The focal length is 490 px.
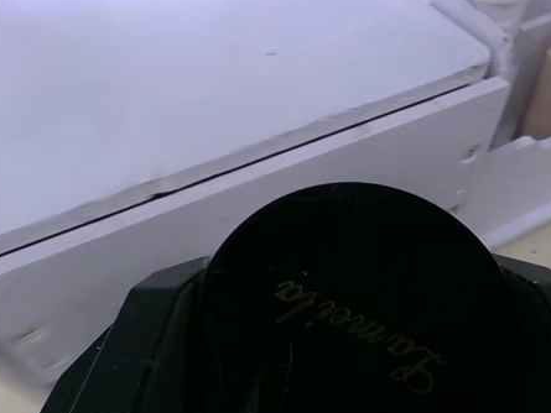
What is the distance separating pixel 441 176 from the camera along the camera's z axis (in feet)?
0.53

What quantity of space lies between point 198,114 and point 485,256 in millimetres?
81

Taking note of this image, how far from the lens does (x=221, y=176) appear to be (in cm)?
12.2

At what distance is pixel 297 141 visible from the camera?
0.407ft

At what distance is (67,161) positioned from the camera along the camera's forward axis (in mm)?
119

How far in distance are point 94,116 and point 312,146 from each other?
58mm

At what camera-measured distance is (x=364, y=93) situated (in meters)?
0.13

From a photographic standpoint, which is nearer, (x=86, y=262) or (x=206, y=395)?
(x=206, y=395)

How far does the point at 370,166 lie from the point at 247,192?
0.126 feet

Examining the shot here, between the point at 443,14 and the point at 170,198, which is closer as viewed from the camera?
the point at 170,198

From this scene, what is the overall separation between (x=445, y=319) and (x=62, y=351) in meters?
0.11

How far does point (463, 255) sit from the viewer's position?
7.6cm

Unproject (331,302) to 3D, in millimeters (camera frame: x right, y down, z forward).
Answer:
(9, 15, 75)

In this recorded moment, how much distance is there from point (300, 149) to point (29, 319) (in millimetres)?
81

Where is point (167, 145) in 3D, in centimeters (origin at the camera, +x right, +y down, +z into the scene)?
(-2.6, -1.5, 12.0)

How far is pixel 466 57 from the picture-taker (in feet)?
0.45

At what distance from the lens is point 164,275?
0.264 ft

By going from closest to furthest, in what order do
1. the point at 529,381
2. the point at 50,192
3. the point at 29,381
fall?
1. the point at 529,381
2. the point at 50,192
3. the point at 29,381

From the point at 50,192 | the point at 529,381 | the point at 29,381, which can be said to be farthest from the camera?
the point at 29,381

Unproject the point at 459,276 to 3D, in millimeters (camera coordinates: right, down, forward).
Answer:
(29, 11, 75)

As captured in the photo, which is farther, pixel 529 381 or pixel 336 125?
pixel 336 125

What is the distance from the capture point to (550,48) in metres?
0.21

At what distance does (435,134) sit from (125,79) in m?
0.09
